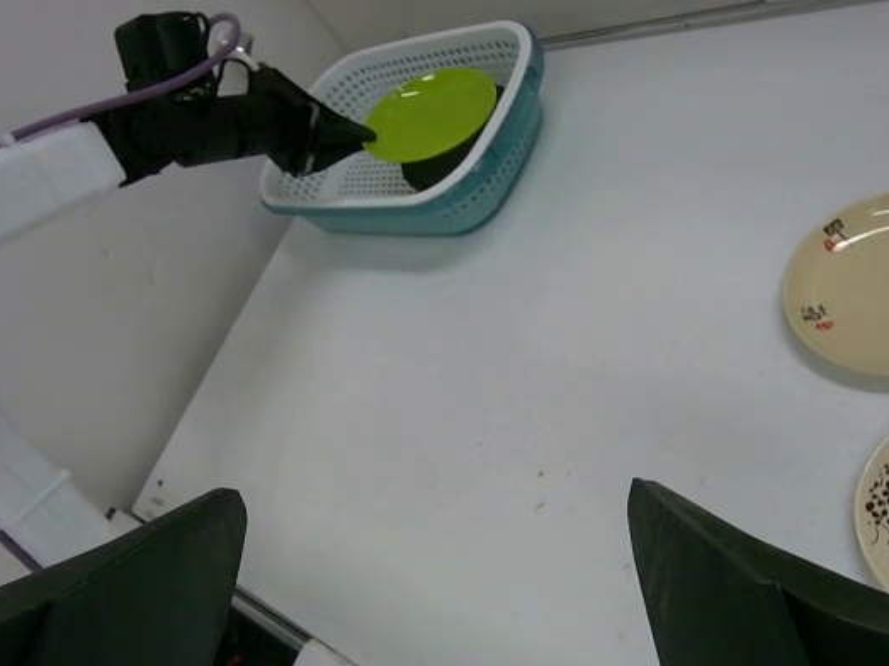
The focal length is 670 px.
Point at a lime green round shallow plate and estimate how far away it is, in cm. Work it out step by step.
Pixel: (434, 111)
Edges: (365, 147), (493, 83)
Span in the image = sqrt((493 - 365)**2 + (147 - 83)**2) = 143 px
Physical span ~ 14.8 cm
Depth = focal length * physical span / span in the image = 670 * 14.8 / 143 = 69.3 cm
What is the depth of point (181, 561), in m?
0.115
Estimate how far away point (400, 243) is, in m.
0.771
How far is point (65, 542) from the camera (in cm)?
50.7
